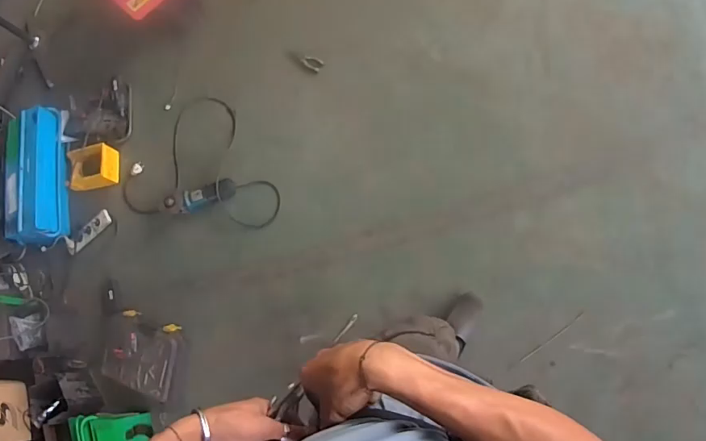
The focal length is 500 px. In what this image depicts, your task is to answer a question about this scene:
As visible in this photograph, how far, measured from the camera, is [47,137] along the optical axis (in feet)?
5.98

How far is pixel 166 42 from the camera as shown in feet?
5.88

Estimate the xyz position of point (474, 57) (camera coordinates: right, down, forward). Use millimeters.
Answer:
(418, -537, 1581)

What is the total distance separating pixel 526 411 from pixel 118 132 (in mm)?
1816

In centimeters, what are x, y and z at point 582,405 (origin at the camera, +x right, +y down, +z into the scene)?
(72.1, 59.9, 137.3)

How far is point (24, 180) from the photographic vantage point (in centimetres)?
171.5

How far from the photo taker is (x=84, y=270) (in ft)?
5.89

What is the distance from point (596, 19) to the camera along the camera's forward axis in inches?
60.32

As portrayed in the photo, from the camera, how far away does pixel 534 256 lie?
146.5cm

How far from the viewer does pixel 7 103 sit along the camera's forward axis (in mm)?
1994

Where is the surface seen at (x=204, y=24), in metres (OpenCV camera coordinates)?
(-0.576, -0.758, 1.775)

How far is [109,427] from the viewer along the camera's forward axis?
4.682ft

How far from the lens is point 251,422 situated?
47.9 centimetres
